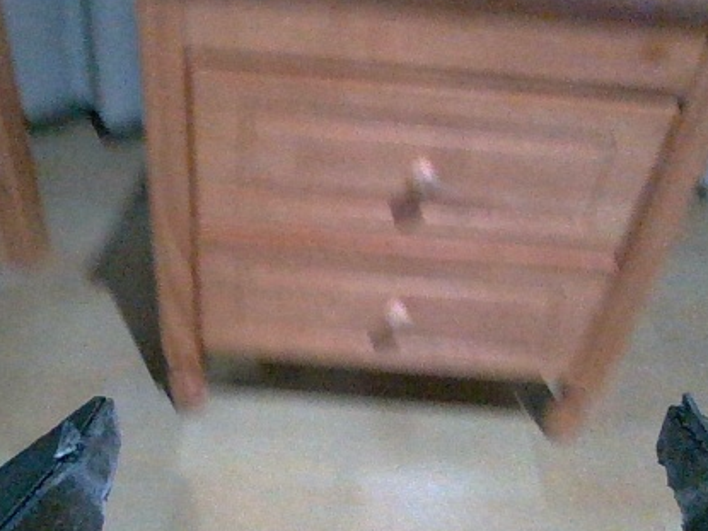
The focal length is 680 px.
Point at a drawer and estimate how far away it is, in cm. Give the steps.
Pixel: (295, 152)
Edge pixels: (195, 145), (648, 174)
Size in pixels = sqrt((648 - 195)^2 + (174 - 145)^2) = 454 px
Real size ≈ 36.6 cm
Distance = focal length * real size / size in pixels = 680 * 36.6 / 454 = 54.8 cm
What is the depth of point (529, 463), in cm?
70.7
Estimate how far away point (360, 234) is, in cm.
59.1
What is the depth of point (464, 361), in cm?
68.1
